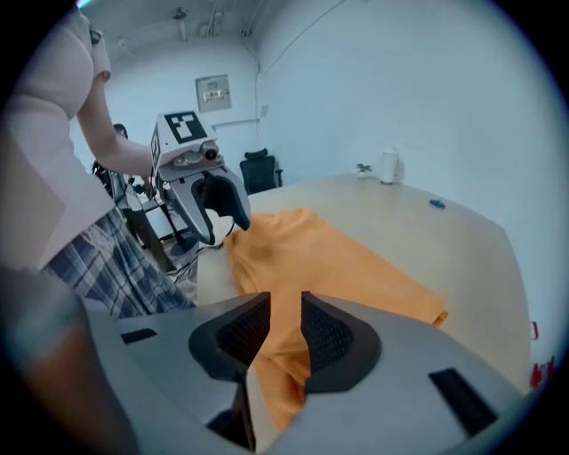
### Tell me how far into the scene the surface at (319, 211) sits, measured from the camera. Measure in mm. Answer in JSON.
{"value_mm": 414}

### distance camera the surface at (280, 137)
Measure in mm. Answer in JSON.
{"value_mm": 1528}

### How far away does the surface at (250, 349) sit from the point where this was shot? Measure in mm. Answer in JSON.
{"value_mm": 74}

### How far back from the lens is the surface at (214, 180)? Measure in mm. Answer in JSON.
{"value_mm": 186}

